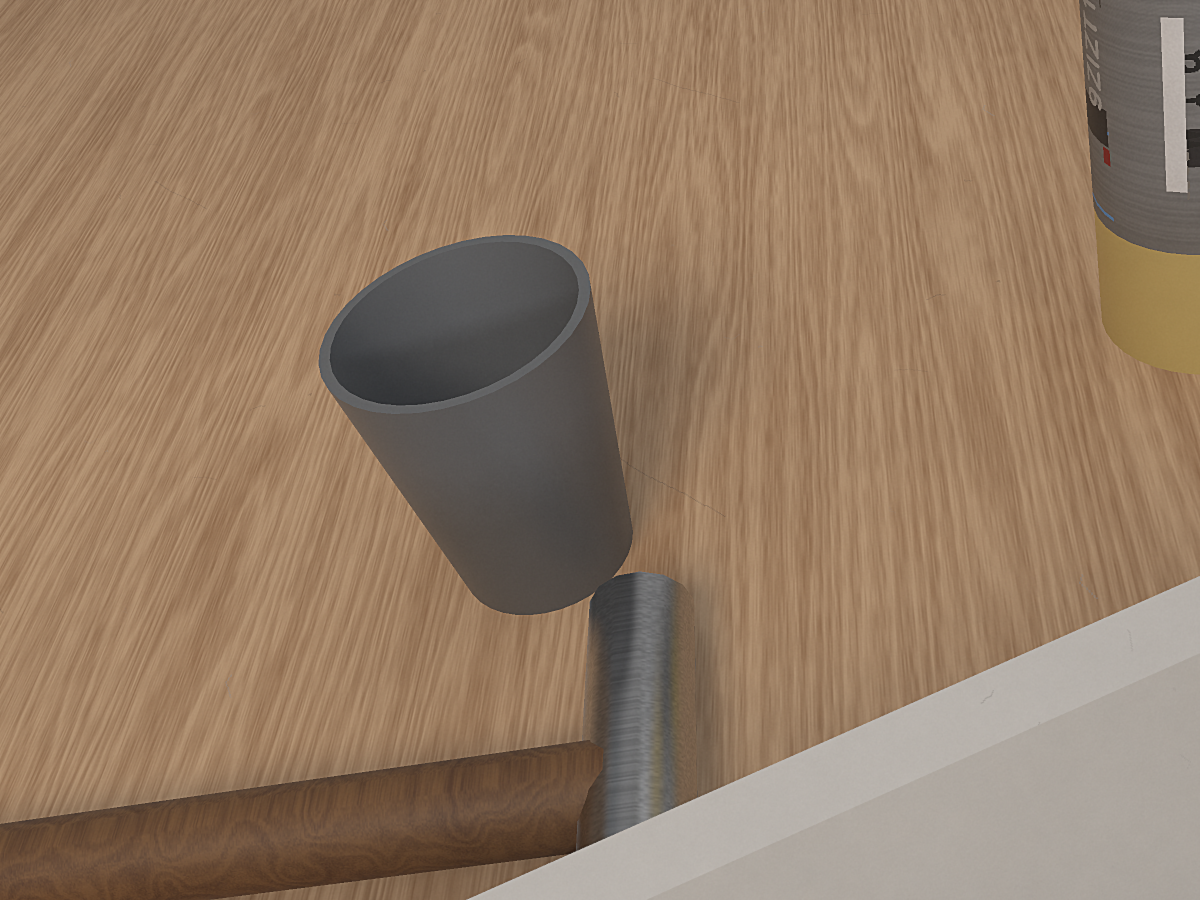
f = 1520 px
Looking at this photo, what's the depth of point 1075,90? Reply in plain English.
53.3 centimeters from the camera.
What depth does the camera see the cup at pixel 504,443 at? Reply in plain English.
Looks like 36.2 centimeters.
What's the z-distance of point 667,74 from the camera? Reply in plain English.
Close to 62.4 centimeters.
